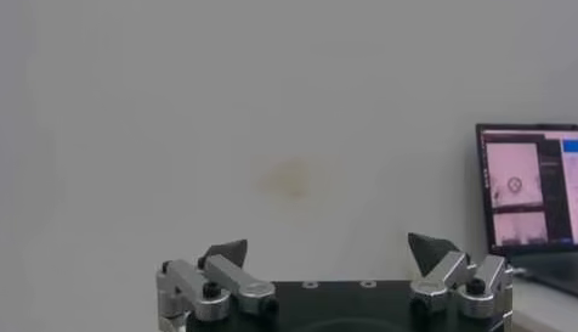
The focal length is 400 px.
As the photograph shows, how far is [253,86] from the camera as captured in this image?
0.720 meters

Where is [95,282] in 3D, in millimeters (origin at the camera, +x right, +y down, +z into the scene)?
(-310, 187, 665)

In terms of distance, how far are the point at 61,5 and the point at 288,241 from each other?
1.810 ft

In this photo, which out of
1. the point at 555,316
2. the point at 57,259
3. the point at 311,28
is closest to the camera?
the point at 555,316

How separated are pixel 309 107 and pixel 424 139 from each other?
237 mm

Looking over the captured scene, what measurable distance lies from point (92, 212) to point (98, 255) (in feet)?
0.234

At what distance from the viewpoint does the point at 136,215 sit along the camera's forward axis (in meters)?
0.680

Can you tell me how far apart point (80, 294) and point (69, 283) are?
0.024 m

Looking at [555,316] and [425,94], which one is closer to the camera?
[555,316]

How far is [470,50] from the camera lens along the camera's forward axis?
796mm

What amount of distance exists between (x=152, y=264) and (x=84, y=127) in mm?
252

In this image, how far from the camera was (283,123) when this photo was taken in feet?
2.385

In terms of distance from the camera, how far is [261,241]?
2.332 ft

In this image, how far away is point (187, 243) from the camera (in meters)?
0.691

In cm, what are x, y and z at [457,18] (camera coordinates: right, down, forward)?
(34.7, -30.3, 79.3)

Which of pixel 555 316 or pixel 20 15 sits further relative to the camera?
pixel 20 15

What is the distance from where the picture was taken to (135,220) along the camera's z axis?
0.680 metres

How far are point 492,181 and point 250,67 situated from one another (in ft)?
1.624

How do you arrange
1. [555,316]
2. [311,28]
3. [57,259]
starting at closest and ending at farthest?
[555,316] < [57,259] < [311,28]

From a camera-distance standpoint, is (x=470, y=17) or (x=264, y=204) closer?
(x=264, y=204)

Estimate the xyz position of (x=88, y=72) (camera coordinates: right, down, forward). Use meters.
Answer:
(-0.334, -0.156, 0.677)

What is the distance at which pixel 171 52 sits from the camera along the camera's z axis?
2.296ft

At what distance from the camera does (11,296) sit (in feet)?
2.112
